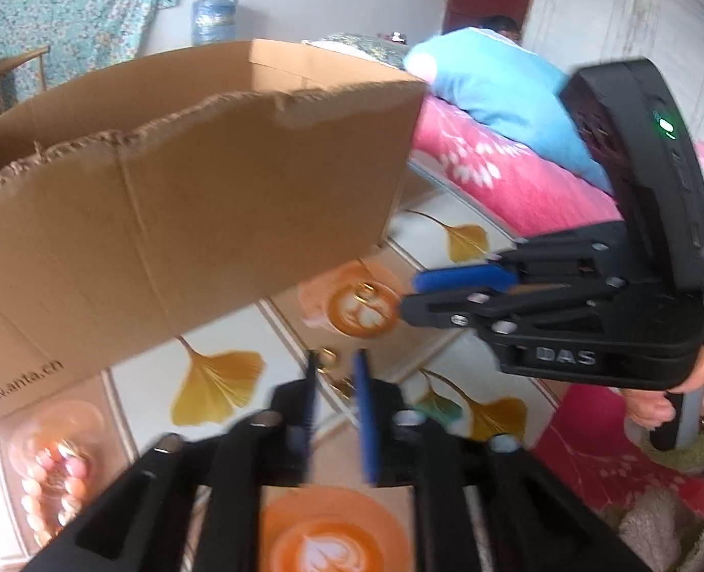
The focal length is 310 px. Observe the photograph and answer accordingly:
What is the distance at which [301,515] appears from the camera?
0.324ft

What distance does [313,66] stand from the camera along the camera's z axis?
18.2 cm

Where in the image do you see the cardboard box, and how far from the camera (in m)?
[172, 229], 0.099 m

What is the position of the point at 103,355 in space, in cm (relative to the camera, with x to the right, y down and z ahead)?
(-11.8, 3.4, 11.2)

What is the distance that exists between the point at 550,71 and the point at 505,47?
74mm

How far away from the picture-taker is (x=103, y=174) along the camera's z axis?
67 millimetres

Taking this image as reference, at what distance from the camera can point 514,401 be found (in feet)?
0.48

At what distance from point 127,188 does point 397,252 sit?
0.555 ft

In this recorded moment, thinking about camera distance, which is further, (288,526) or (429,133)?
(429,133)

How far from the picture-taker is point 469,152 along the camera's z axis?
32.8 cm

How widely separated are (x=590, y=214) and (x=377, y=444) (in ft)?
1.09

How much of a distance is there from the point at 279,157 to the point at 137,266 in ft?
0.23

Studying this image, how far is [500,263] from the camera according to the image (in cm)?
15.8

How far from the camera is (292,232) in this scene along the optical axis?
14.4 centimetres

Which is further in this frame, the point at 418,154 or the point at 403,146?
the point at 418,154

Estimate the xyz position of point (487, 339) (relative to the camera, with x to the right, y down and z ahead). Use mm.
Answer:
(53, 21, 112)

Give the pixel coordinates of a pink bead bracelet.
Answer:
(53, 489)

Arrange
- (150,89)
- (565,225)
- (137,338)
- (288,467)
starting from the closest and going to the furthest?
(288,467) < (137,338) < (150,89) < (565,225)

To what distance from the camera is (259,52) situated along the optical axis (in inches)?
8.74
